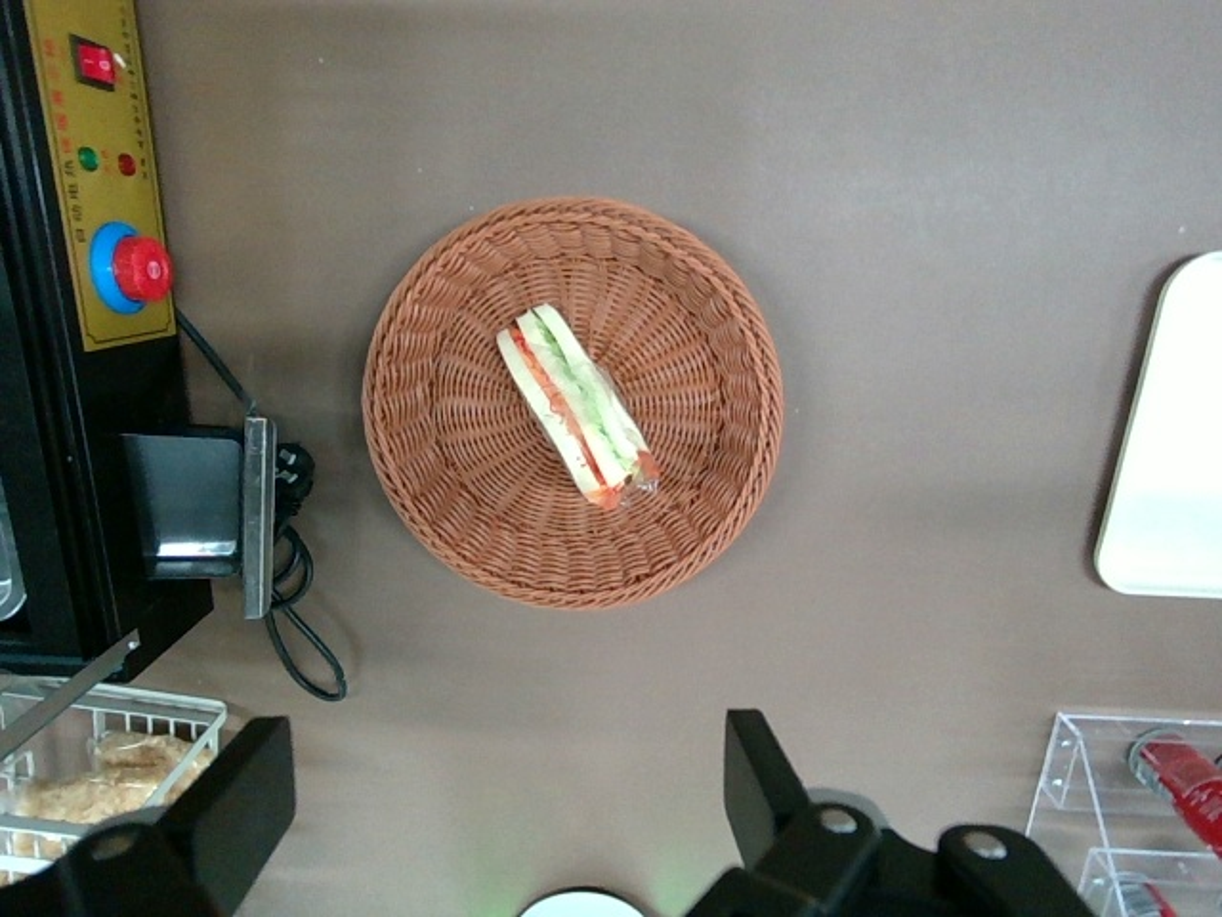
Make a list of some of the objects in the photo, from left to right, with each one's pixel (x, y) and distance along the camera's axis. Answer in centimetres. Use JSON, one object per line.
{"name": "white wire basket", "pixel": [62, 751], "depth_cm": 66.7}
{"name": "wrapped sandwich", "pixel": [128, 768], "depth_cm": 64.0}
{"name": "round wicker basket", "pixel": [457, 453], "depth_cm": 57.4}
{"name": "wrapped sandwich", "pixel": [608, 457], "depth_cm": 46.3}

